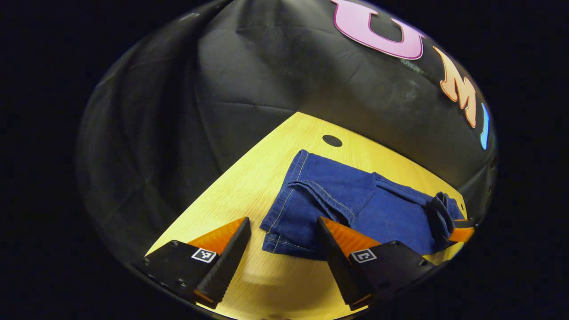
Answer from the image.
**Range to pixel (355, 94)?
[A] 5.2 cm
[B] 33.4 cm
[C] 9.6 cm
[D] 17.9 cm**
B

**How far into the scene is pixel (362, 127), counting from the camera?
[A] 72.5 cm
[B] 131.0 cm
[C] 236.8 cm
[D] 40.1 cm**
D

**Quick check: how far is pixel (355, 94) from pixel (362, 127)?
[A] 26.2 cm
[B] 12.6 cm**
B

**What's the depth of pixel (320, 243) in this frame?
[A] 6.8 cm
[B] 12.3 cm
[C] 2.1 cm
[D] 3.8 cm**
B

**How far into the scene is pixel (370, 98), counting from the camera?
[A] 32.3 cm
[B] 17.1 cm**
A

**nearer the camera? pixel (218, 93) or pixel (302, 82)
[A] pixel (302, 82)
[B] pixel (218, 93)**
A

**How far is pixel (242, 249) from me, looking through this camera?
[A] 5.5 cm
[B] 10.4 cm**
B

